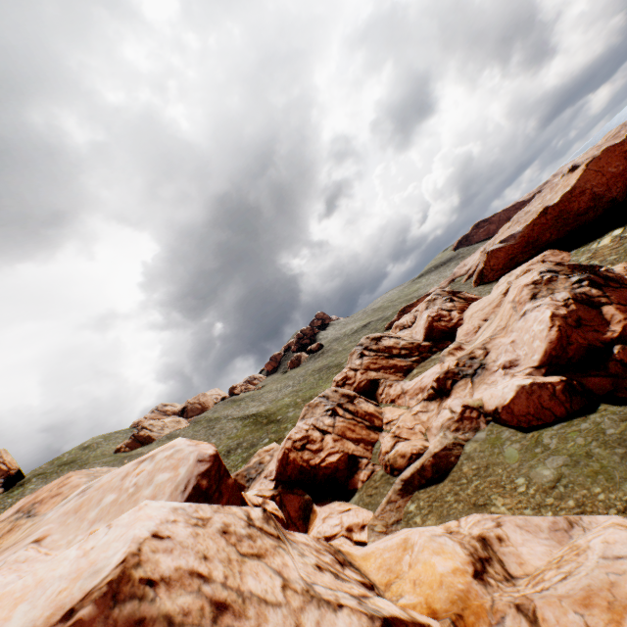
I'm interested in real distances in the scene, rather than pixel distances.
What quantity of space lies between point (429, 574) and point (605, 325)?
23.8 metres

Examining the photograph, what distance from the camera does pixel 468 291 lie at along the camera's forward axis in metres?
64.7

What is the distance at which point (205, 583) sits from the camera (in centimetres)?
665

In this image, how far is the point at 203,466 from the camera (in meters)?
13.2

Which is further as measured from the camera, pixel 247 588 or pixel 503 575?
pixel 503 575

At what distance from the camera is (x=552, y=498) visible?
17516 mm

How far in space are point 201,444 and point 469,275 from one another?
70.8 meters

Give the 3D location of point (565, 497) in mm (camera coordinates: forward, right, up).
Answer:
(17125, 13780, -10034)

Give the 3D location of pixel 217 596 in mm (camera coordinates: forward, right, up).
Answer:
(6551, -1996, -5906)

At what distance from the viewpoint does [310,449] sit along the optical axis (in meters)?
32.0

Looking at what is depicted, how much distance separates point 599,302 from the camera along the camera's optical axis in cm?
2547

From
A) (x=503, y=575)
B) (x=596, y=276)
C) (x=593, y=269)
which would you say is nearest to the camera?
(x=503, y=575)

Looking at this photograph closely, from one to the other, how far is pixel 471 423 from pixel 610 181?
54.2m

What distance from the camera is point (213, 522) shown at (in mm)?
8703

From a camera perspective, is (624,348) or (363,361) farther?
(363,361)

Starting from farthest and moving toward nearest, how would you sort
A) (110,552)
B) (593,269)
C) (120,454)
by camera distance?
(120,454) > (593,269) > (110,552)

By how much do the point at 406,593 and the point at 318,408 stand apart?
26.7 meters

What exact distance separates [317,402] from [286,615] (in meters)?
32.0

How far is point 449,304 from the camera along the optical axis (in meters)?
52.1

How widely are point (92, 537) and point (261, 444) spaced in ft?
155

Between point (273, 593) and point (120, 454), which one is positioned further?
point (120, 454)

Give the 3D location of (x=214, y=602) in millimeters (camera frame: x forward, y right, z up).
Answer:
(6410, -2033, -5899)

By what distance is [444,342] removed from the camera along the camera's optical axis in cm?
4738
